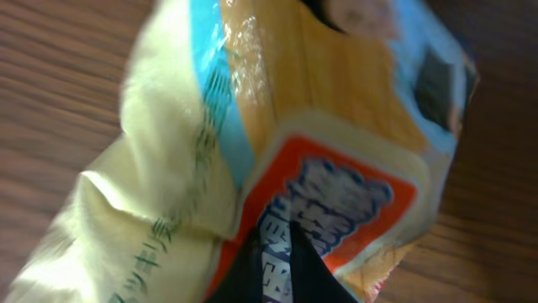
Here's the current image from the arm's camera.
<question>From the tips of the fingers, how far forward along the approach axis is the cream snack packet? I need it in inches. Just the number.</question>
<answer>1.1</answer>
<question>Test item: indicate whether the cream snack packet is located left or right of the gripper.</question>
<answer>right</answer>
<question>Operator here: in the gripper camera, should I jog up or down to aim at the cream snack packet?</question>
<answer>up</answer>
